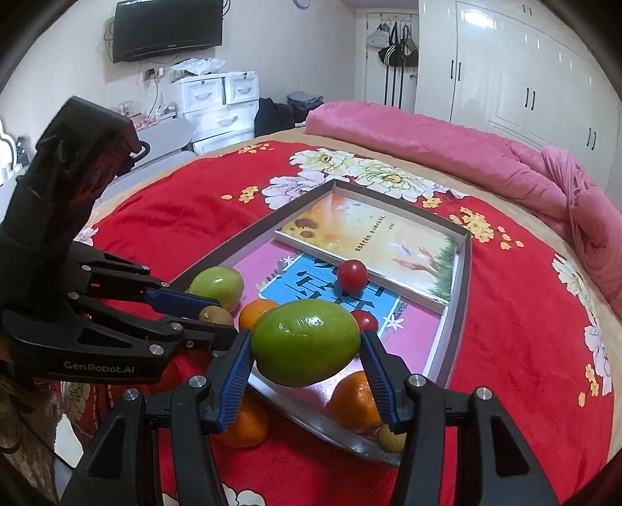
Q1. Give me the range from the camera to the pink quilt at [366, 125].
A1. 25.0 inches

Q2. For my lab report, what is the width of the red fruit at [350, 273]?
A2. 1.1 inches

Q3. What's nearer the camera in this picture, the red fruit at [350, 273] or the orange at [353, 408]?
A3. the orange

